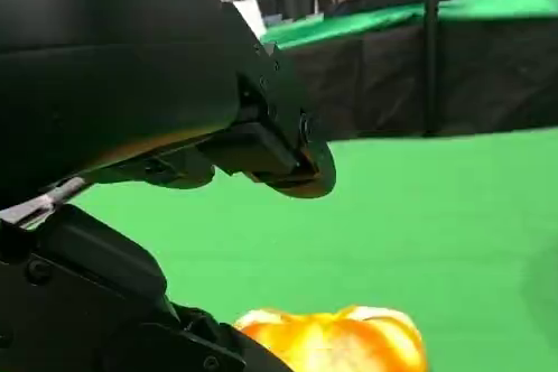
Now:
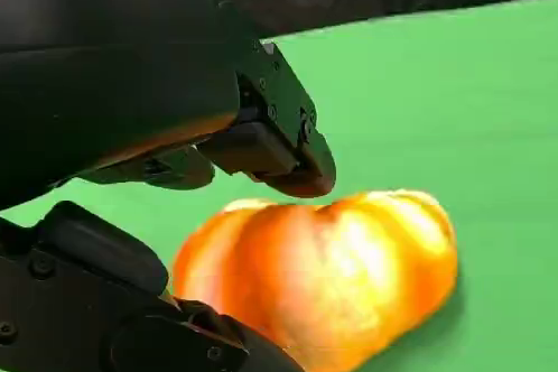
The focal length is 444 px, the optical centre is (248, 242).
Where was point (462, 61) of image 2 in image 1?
[423, 191]
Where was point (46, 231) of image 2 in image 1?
on the gripper
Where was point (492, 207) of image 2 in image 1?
[451, 324]
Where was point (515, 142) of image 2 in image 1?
[467, 269]
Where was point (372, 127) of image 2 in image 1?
[354, 246]
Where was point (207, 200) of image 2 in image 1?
[219, 305]
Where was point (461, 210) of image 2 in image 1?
[428, 325]
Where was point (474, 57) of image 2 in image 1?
[433, 188]
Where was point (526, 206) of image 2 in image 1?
[476, 325]
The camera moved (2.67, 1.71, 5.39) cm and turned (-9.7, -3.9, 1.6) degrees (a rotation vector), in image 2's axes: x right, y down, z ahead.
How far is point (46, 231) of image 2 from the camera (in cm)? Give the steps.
In image 1: it moves with the camera, so can't triangulate
Depth ≈ 8.6 cm
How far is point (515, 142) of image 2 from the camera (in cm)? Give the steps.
In image 1: (467, 269)
Lens distortion: small
Corrected for the turn = (467, 269) rotated by (9.7, 3.9, -1.6) degrees = (507, 186)
Disparity in y = 186 - 142 = 44 px
Pixels from centre = 186 - 242 = -56 px
Depth = (focal length × move down - pixels from centre × move ahead) / disparity = (444 × 1.71 - (-56) × 5.39) / 44 = (759.24 - (-301.84)) / 44 = 1061.08 / 44 = 24.1 cm
